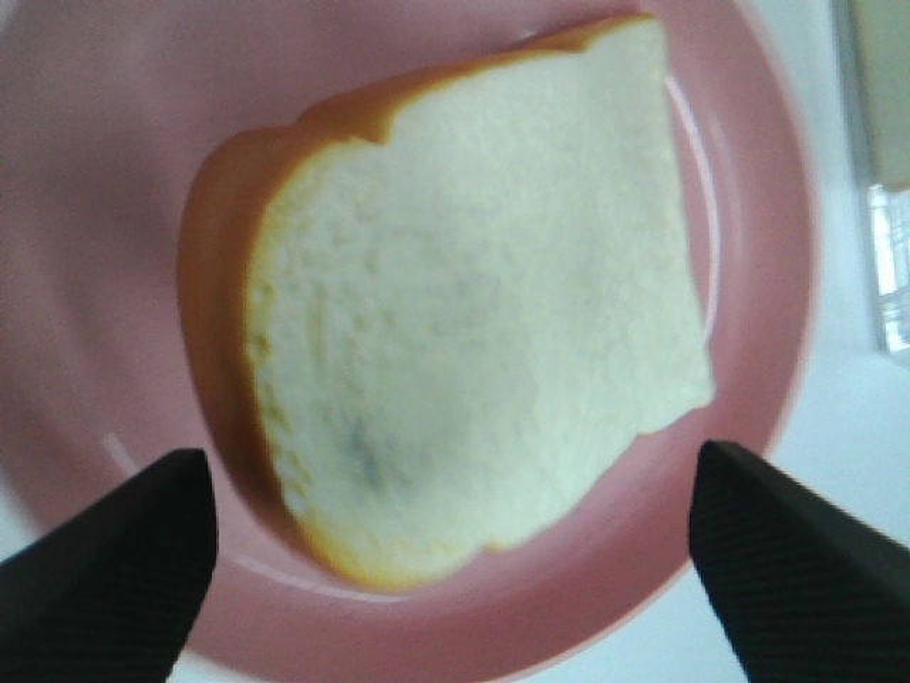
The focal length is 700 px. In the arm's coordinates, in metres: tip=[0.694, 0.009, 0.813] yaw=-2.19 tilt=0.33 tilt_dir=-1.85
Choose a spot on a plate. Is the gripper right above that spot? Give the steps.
Plate: at (121, 91)
Spot straight below the gripper: (367, 367)
Gap right in the picture ≈ -0.052 m
Gap up in the picture ≈ 0.066 m
Picture right, in the arm's axes = (cos(yaw), sin(yaw)) = (cos(-2.19), sin(-2.19)) = (-0.580, -0.814)
Picture up, in the arm's axes = (-sin(yaw), cos(yaw)) = (0.814, -0.580)
Move = gap right * picture right + gap up * picture up = -0.052 * (-0.580, -0.814) + 0.066 * (0.814, -0.580) = (0.084, 0.004) m
Target = tip + move = (0.694, 0.009) + (0.084, 0.004) = (0.778, 0.013) m
Length of the move = sqrt(0.084^2 + 0.004^2) = 0.084 m
Lined up (within 0.02 m)? 0.084 >= 0.02, so no
